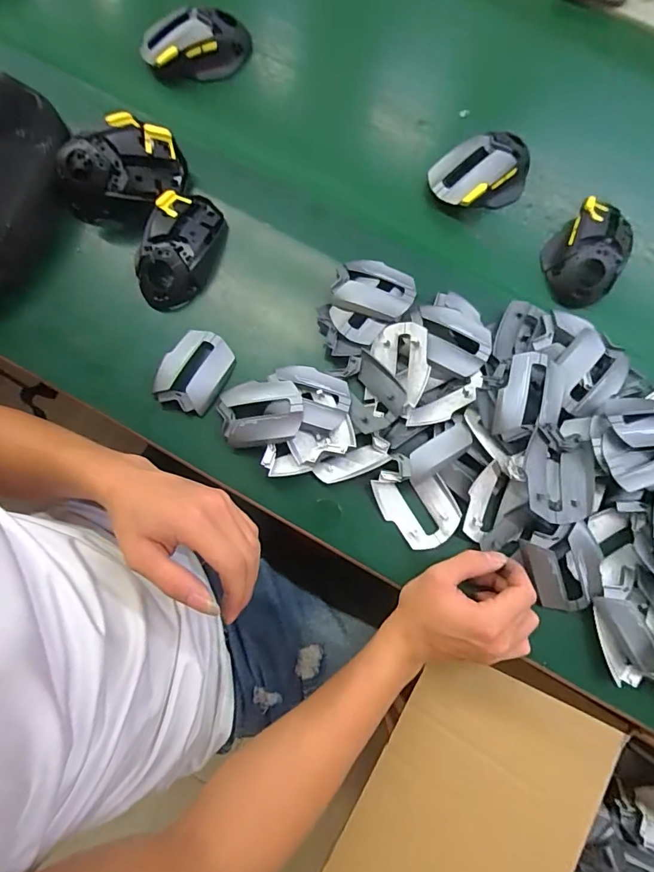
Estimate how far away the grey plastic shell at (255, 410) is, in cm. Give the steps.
Endpoints: (216, 410), (303, 410)
Real size ≈ 8.0 cm
Size in pixels = 303 - 216 = 87 px
Focal length ≈ 460 px
Depth = focal length × real size / size in pixels = 460 × 8.0 / 87 = 42.3 cm
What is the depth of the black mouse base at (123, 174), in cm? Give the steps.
Endpoints: (67, 202), (174, 137)
Real size ≈ 12.1 cm
Size in pixels = √((174 - 67)² + (202 - 137)²) = 125 px
Depth = focal length × real size / size in pixels = 460 × 12.1 / 125 = 44.5 cm
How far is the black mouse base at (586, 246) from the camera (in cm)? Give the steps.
Endpoints: (625, 217), (552, 297)
Real size ≈ 11.1 cm
Size in pixels = √((625 - 552)² + (297 - 217)²) = 108 px
Depth = focal length × real size / size in pixels = 460 × 11.1 / 108 = 47.3 cm
